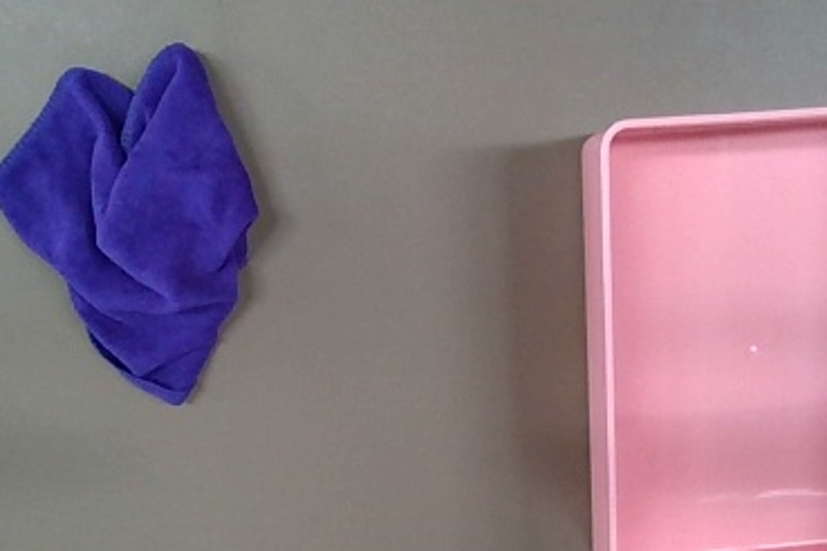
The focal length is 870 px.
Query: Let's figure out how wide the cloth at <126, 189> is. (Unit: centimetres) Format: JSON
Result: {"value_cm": 13.3}
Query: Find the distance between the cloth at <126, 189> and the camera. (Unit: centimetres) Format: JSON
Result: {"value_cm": 50.3}
